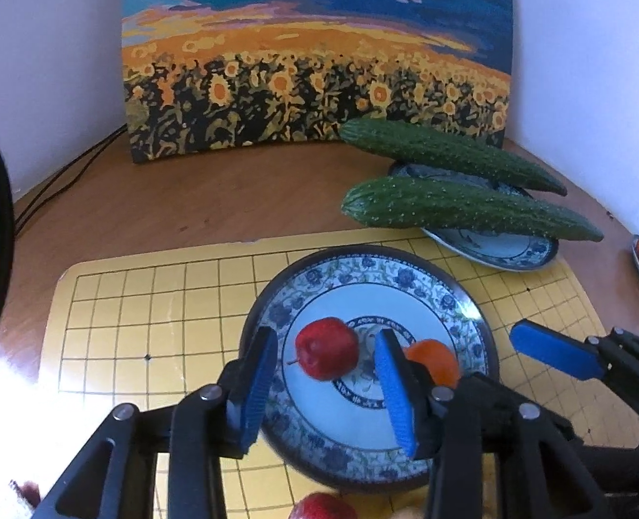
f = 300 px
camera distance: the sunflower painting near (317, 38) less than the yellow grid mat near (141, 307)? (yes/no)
No.
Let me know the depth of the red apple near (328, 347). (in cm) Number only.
13.3
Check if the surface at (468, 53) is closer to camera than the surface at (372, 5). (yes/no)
No.
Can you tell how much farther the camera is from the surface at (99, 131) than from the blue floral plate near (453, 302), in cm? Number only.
9.6
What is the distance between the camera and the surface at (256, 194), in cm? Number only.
24.8
